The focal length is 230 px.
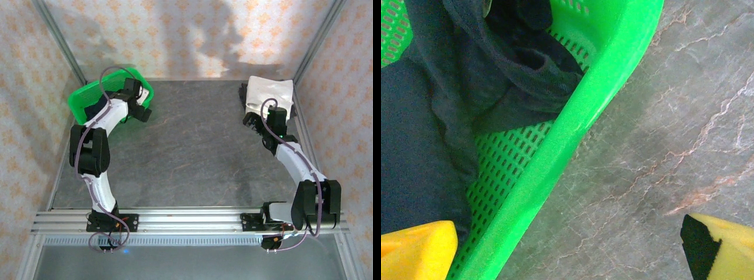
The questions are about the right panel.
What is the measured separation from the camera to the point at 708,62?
0.161 meters

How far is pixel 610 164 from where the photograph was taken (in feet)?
0.599

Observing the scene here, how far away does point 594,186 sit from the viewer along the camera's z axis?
0.612 ft

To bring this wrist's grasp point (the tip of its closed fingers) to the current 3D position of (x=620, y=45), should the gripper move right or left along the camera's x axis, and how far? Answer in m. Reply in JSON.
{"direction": "right", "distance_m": 0.021}

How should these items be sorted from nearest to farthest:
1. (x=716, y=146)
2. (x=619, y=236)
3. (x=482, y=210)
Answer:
(x=716, y=146)
(x=619, y=236)
(x=482, y=210)

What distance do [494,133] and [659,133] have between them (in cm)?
14.0

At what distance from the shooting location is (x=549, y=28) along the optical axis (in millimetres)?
197

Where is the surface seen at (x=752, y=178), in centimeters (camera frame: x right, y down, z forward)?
(12.5, 2.5, 15.1)

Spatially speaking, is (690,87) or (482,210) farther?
(482,210)

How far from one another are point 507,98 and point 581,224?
0.396 feet

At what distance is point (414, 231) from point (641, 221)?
0.149m

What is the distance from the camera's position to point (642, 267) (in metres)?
0.174

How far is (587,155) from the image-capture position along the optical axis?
0.189 meters

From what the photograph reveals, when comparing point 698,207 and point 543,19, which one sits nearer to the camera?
point 698,207

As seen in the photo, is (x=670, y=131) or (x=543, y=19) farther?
(x=543, y=19)

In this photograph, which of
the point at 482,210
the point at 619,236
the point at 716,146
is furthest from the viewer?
the point at 482,210

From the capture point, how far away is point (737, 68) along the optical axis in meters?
0.155

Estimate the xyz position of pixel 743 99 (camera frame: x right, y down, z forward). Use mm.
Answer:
(121, -28, 154)

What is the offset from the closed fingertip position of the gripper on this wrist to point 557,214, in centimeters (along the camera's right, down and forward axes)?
(-0.7, 2.9, 10.3)

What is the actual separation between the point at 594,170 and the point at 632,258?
2.89 inches

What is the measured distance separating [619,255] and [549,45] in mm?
177

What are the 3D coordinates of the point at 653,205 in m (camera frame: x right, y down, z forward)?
(0.067, 0.049, 0.172)

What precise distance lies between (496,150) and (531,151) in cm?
3.6

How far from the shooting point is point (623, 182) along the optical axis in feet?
0.588

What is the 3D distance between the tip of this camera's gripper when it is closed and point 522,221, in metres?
0.025

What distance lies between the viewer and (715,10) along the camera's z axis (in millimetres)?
160

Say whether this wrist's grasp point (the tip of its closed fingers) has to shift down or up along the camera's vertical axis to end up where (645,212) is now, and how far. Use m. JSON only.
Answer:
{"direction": "down", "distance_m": 0.020}
